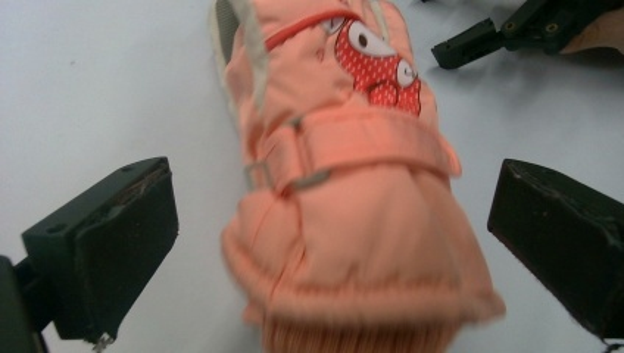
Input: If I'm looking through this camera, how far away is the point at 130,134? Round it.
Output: 20 cm
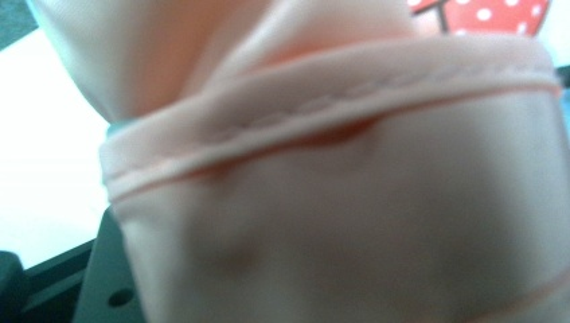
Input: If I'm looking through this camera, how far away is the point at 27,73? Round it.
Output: 27 cm
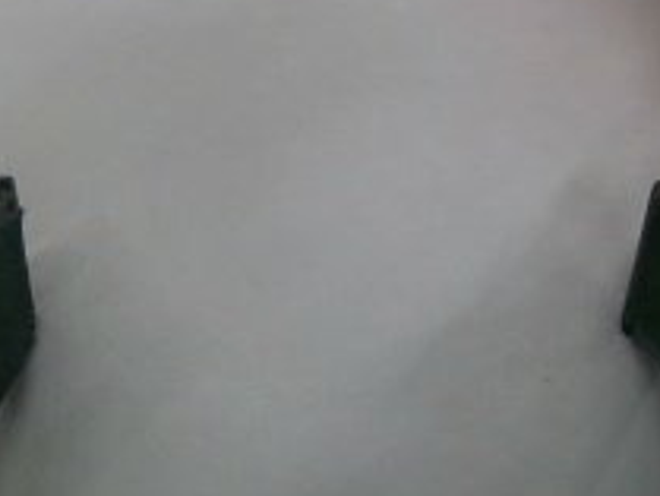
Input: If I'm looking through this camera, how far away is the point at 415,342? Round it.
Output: 10 cm
